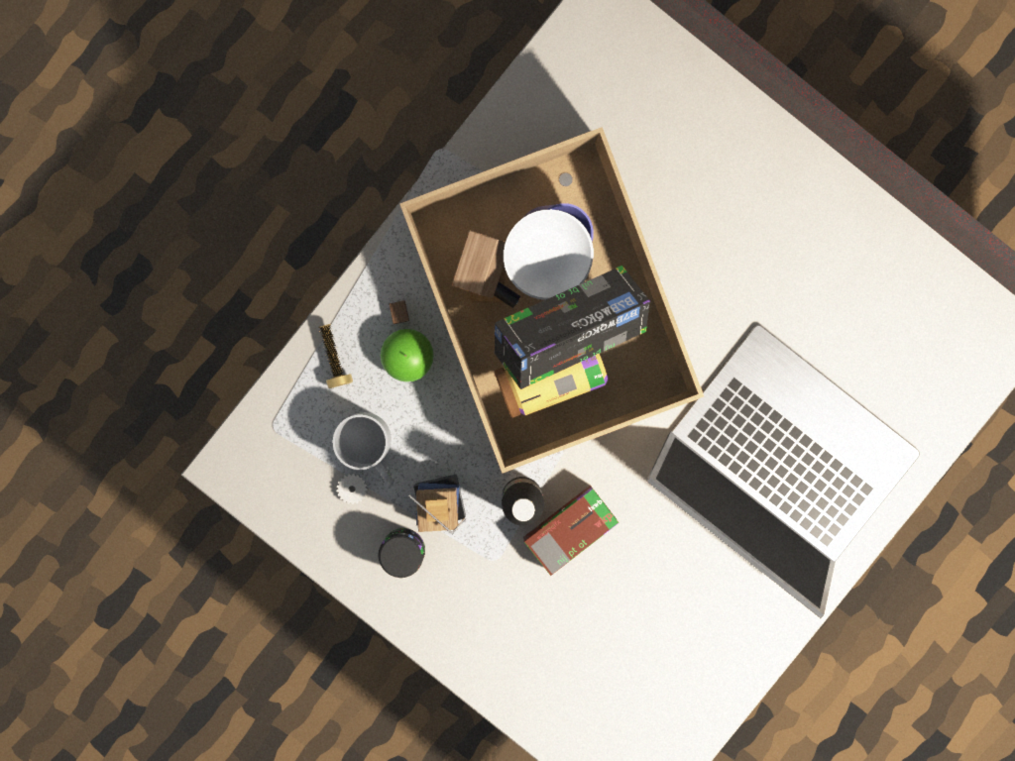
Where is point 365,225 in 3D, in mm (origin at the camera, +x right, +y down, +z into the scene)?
(-252, -275, 3637)

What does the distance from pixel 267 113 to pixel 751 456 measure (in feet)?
3.80

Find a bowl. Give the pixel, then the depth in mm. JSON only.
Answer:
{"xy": [548, 254], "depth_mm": 2897}

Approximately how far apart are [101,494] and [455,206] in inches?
39.95

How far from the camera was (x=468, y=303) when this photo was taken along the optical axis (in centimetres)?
301.5

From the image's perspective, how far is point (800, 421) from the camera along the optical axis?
3.01 m

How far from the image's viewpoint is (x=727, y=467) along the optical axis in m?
3.01

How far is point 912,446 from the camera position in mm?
3014

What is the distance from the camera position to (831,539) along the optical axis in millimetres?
3015

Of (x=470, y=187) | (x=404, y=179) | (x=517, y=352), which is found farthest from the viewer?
(x=404, y=179)

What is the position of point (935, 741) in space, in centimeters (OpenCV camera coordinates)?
(76.2, 64.4, 365.8)

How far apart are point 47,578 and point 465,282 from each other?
1.19 metres

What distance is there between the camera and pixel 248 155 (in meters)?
3.63

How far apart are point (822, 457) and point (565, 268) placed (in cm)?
48.0

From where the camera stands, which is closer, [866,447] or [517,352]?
[517,352]

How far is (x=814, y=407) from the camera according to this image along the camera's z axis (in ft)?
9.88

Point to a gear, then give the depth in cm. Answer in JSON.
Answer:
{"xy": [348, 492], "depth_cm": 301.0}

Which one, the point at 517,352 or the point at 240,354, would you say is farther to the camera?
the point at 240,354

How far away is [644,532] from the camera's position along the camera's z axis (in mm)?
3028
